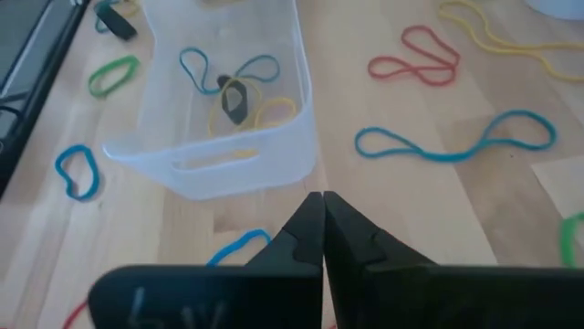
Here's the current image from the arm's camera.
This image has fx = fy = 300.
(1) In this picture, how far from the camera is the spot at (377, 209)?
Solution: That's 21.4 centimetres.
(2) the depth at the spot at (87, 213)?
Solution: 26.6 centimetres or so.
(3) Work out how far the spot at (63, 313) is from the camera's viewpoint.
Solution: The camera is 22.3 centimetres from the spot at (63, 313).
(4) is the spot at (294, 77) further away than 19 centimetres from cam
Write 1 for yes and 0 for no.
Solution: 1
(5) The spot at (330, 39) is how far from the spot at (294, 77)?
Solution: It's about 6.4 centimetres.
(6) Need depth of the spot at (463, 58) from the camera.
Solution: It's about 26.7 centimetres away.
